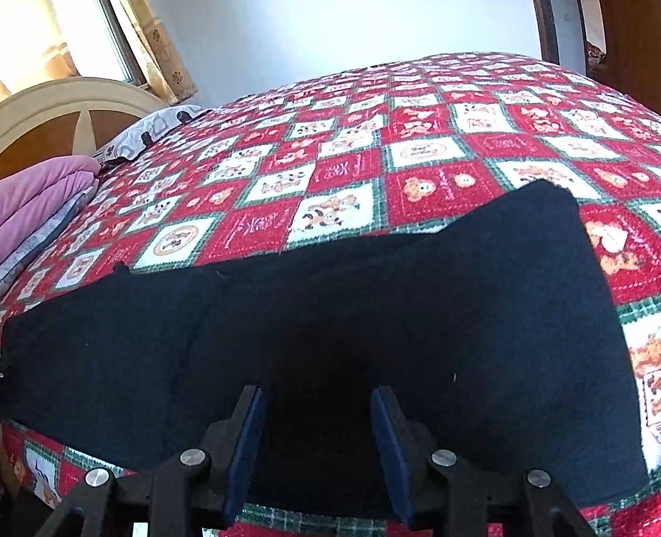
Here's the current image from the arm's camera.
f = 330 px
how far is the point at (x=344, y=27) from the point at (x=234, y=493) in real life
[millimetres]
Answer: 2438
The point at (x=137, y=128) is less than 800 mm from camera, true?
Answer: No
From the point at (x=87, y=206), how far is the point at (x=150, y=228) (millimetres)?
Answer: 554
How far off is the point at (x=87, y=206) from whoever took this picture (millimetres)?
Answer: 703
Measure the point at (x=217, y=382) to the point at (x=137, y=128), straight line. [millimetres]
Answer: 1256
Estimate the camera's range to the point at (x=344, y=27). [millimetres]
Answer: 1802
